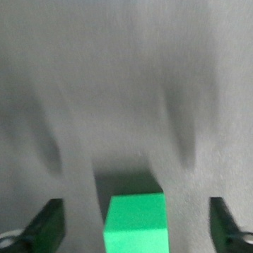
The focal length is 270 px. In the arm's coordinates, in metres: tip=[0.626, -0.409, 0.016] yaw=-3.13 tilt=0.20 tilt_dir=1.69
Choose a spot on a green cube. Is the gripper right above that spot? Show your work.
Green cube: pixel (136, 235)
Where the gripper would land: (137, 218)
Gap right in the picture: about 0.000 m
Gap up in the picture: about 0.004 m
Picture right, in the arm's axes = (cos(yaw), sin(yaw)) = (cos(-3.13), sin(-3.13)) = (-1.000, -0.012)
Picture up, in the arm's axes = (-sin(yaw), cos(yaw)) = (0.012, -1.000)
Move = gap right * picture right + gap up * picture up = 0.000 * (-1.000, -0.012) + 0.004 * (0.012, -1.000) = (0.000, -0.004) m
New position = tip + move = (0.626, -0.409) + (0.000, -0.004) = (0.626, -0.413) m
Distance to move = sqrt(0.000^2 + (-0.004)^2) = 0.004 m
Lined up (within 0.02 m)? 0.004 < 0.02, so yes
